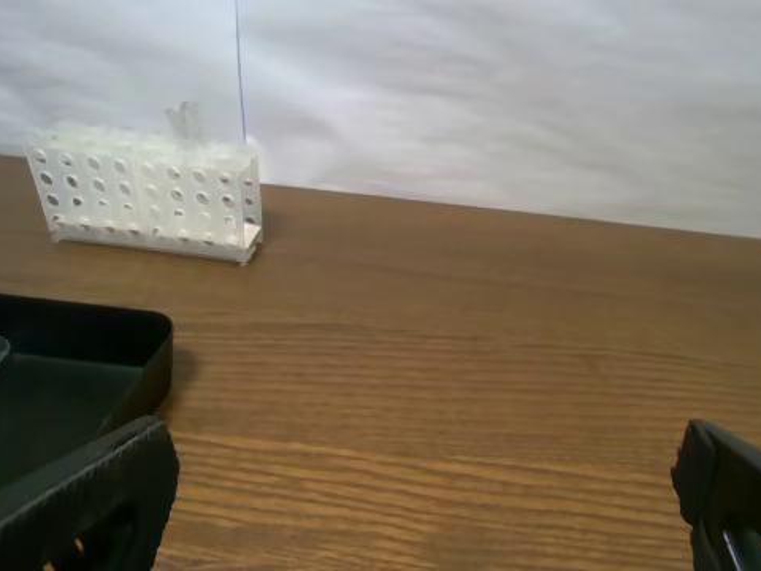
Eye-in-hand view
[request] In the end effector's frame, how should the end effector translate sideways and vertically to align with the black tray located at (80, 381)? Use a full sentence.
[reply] The sideways and vertical offset from the gripper's axis to the black tray located at (80, 381) is 22.3 cm to the left and 13.3 cm down.
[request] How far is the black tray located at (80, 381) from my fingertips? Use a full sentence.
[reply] From the end effector fingertips to the black tray it is 31.8 cm.
